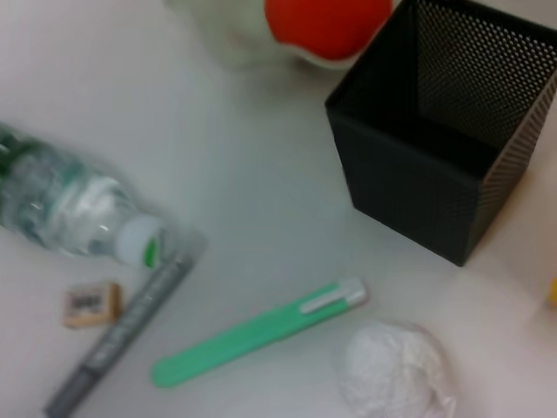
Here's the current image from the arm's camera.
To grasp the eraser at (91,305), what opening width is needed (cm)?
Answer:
Roughly 3.3 cm.
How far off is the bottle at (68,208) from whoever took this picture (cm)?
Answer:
Roughly 29.9 cm.
